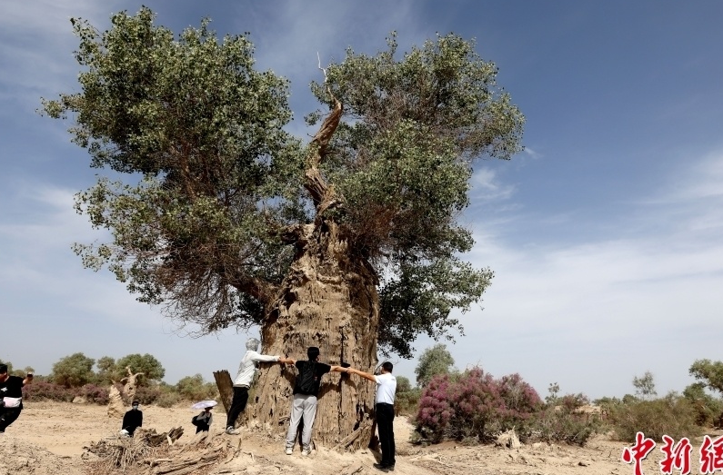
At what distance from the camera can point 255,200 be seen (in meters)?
12.5

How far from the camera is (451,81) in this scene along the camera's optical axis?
15037mm

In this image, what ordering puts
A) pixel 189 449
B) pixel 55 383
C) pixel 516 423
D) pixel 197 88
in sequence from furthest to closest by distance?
pixel 55 383 > pixel 516 423 > pixel 197 88 > pixel 189 449

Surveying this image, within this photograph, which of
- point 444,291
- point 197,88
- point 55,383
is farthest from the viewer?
point 55,383

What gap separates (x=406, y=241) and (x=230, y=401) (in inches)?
238

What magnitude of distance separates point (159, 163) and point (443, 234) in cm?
763

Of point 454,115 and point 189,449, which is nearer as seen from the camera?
point 189,449

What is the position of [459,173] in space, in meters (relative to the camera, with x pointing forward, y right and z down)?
(12.06, 2.38, -1.54)

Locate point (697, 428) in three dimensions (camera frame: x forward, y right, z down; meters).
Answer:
(19.74, 13.24, 7.51)

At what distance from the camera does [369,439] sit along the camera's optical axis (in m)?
10.4

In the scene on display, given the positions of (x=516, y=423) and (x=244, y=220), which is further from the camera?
(x=516, y=423)

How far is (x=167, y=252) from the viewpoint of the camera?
11573 millimetres

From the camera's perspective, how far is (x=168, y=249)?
11503mm

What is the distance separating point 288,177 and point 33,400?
88.5 ft

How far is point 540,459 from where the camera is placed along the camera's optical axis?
13560mm

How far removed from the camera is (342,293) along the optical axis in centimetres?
1153

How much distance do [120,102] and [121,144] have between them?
136 centimetres

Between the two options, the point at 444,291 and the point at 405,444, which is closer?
the point at 444,291

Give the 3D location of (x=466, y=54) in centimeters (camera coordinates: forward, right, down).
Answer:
(1486, 312, -549)

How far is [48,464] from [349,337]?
19.3ft

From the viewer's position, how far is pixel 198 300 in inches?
524

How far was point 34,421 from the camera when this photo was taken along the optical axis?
19.3 meters

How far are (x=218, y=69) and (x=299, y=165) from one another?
9.77 ft
